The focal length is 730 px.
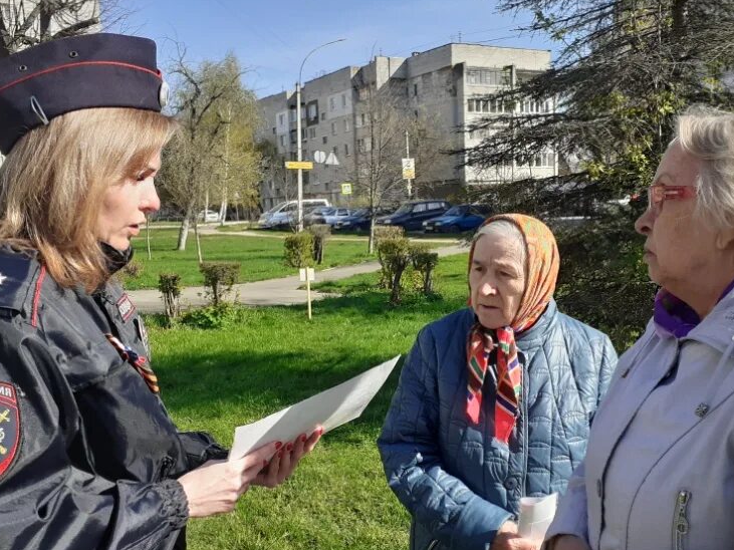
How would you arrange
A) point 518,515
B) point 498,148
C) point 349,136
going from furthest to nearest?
point 349,136, point 498,148, point 518,515

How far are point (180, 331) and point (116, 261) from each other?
914 cm

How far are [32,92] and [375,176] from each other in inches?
1018

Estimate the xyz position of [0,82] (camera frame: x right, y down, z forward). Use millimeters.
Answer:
(-754, -395, 1564)

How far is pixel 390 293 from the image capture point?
529 inches

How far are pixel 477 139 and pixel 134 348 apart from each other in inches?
243

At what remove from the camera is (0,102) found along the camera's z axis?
1.55 m

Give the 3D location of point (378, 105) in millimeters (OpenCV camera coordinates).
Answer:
(463, -6756, 29585)

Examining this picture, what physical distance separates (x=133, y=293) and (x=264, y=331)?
592cm

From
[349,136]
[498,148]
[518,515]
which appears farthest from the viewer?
[349,136]

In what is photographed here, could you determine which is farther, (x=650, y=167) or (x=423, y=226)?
(x=423, y=226)

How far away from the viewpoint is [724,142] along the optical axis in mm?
1431

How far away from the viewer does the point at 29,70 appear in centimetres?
156

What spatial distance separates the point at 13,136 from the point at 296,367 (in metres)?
6.82

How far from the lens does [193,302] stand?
13.4 meters

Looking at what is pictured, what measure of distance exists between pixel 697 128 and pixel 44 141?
1334 millimetres

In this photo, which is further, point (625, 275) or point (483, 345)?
point (625, 275)

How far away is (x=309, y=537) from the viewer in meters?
4.27

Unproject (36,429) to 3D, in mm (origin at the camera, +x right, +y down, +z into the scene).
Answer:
(-586, 275, 1325)

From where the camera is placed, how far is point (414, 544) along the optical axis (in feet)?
7.83

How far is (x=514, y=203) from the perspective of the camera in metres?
6.15

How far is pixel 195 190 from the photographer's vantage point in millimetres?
23807

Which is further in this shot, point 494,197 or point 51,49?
point 494,197
